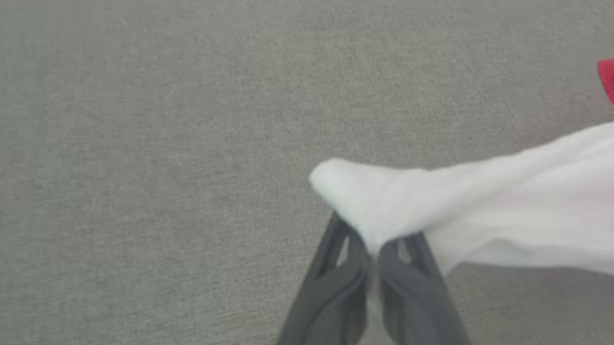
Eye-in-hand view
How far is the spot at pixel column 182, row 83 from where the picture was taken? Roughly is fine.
0.32 m.
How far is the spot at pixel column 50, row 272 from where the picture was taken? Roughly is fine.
0.25 m.
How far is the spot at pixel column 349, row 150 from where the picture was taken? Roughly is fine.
0.28 m.
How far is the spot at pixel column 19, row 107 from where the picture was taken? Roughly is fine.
0.32 m.
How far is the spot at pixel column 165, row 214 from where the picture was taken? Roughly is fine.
0.26 m.
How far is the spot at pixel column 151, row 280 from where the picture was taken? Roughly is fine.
0.25 m.
